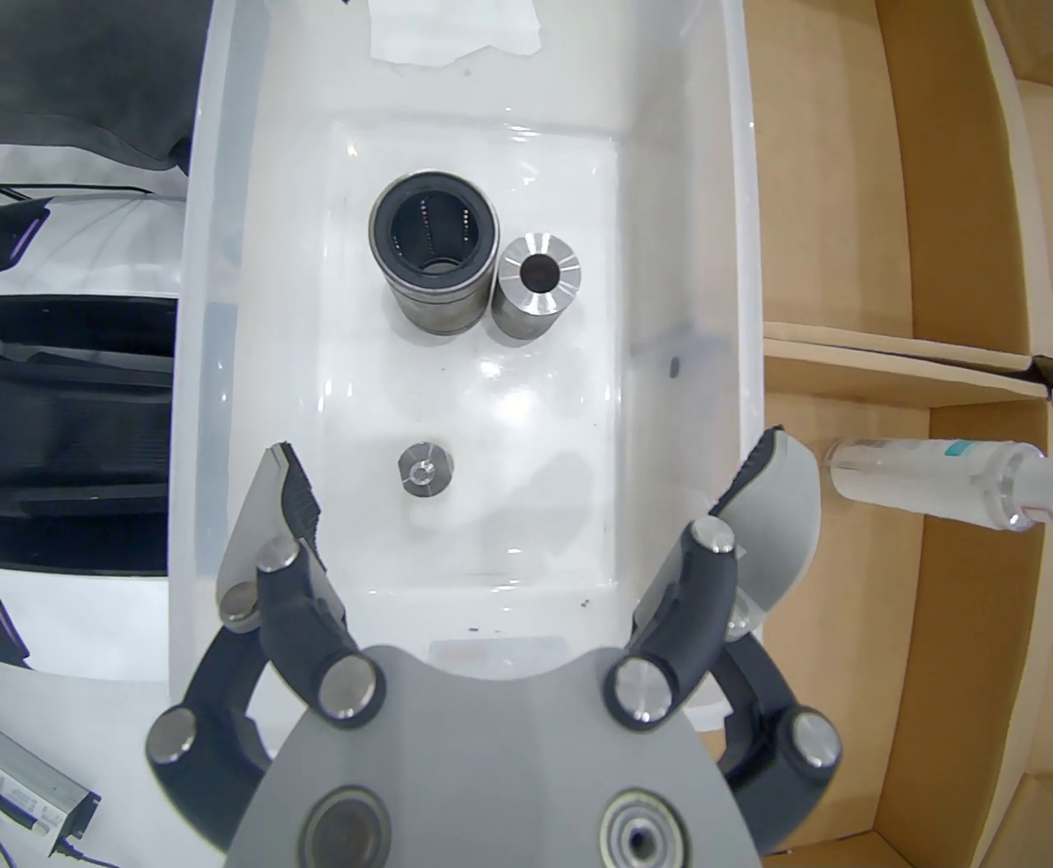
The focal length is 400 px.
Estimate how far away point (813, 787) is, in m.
0.057
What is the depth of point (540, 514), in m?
0.229
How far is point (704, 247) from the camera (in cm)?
15.9
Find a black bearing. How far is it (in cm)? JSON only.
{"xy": [435, 247], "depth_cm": 19.1}
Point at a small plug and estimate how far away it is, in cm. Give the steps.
Location: (426, 472)
Opposite edges: (421, 442), (431, 496)
Apparent size = sqrt((431 - 421)**2 + (496 - 442)**2) = 55 px
Physical size ~ 2.5 cm
Depth = focal length * physical size / apparent size = 400 * 2.5 / 55 = 18.2 cm
